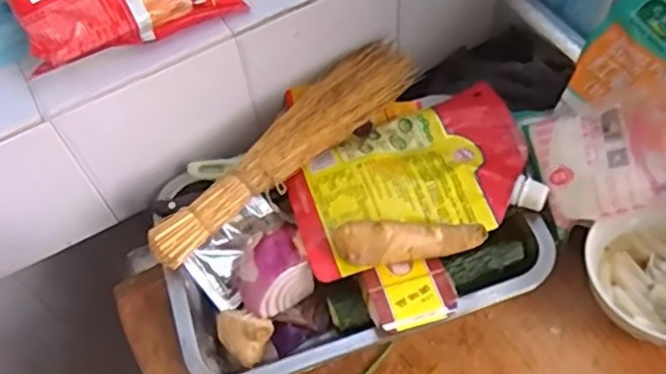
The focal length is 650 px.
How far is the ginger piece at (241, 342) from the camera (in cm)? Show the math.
Edge pixels: (216, 329), (274, 329)
Real size parallel to the image plane ≈ 4.5 cm
Size in the image = 274 - 216 = 58 px
Distance = focal length × real size / size in the image = 650 × 4.5 / 58 = 50.4 cm
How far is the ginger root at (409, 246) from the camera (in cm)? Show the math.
Edge pixels: (332, 242), (484, 242)
Real size parallel to the image plane ≈ 11.2 cm
Size in the image = 484 - 332 = 152 px
Distance = focal length × real size / size in the image = 650 × 11.2 / 152 = 47.9 cm
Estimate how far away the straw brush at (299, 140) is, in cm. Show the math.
Edge pixels: (151, 251), (403, 52)
Real size parallel to the image plane ≈ 26.3 cm
Size in the image = √((403 - 151)² + (251 - 52)²) = 321 px
Distance = focal length × real size / size in the image = 650 × 26.3 / 321 = 53.3 cm
